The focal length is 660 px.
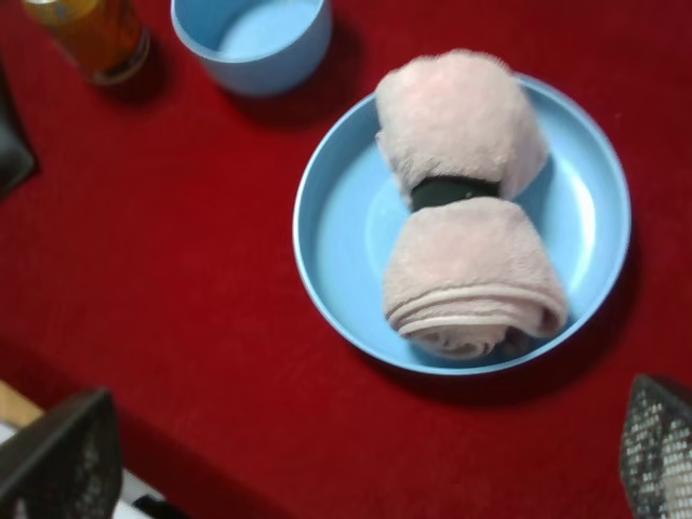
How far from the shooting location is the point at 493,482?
15.54 inches

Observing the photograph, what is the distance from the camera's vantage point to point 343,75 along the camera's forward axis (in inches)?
19.63

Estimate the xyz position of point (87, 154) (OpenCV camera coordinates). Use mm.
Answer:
(-200, -81, 509)

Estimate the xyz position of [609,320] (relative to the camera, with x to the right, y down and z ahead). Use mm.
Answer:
(163, 38, 415)

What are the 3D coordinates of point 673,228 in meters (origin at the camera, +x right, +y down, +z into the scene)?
(0.209, -0.020, 0.428)

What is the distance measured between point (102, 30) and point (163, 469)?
311 millimetres

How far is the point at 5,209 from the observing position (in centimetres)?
50.4

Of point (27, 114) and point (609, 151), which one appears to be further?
point (27, 114)

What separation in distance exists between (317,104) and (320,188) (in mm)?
80

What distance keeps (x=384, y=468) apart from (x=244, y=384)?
10.5cm

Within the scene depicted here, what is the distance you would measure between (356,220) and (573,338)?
16.1cm

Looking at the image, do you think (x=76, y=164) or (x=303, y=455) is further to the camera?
(x=76, y=164)

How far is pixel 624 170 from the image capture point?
44.4 centimetres

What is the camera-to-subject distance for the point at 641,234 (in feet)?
1.409

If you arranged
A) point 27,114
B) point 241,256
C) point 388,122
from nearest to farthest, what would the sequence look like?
1. point 388,122
2. point 241,256
3. point 27,114

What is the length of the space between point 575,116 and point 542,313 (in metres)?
0.135

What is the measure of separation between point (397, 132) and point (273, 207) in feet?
0.399

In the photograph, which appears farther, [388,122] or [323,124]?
[323,124]

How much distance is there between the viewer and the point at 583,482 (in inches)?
15.27

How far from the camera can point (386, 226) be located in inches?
17.78

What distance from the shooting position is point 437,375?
41.9 cm

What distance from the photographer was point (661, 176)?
43.9 cm

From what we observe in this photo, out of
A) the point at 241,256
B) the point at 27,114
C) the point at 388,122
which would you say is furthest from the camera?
the point at 27,114
